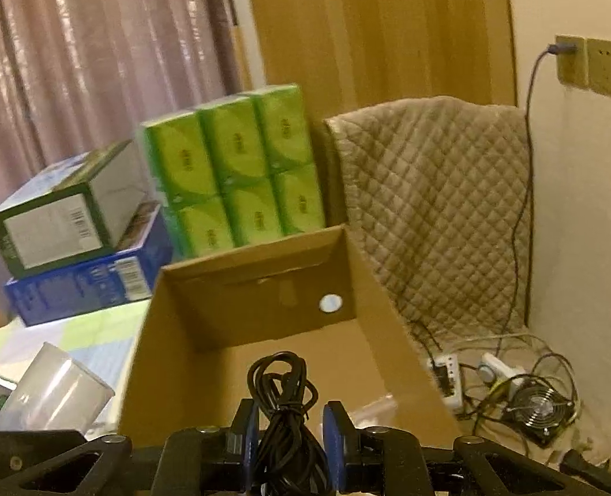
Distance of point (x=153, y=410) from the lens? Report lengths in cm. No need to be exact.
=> Depth: 33 cm.
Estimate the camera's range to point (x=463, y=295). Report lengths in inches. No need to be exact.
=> That's 35 in.
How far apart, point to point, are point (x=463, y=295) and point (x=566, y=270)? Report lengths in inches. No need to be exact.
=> Roughly 9 in in a straight line.
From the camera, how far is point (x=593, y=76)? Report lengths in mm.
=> Around 558 mm.
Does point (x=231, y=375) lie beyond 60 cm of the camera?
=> no
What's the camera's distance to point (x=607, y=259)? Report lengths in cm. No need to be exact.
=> 63 cm from the camera.
